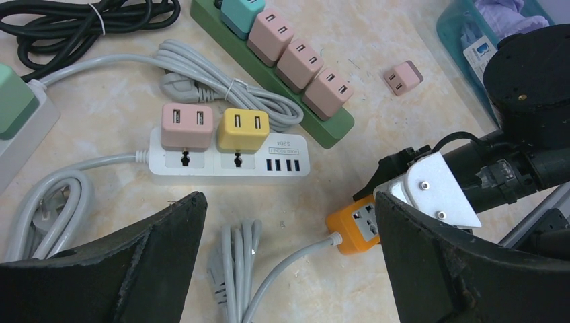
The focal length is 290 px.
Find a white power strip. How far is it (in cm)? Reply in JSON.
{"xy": [277, 165], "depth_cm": 30.1}
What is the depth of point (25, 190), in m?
0.240
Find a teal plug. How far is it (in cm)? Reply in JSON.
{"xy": [18, 101], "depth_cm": 21.4}
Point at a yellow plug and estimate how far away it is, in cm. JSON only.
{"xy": [244, 124], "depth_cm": 25.1}
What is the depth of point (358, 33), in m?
0.473
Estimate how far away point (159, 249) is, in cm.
9.8
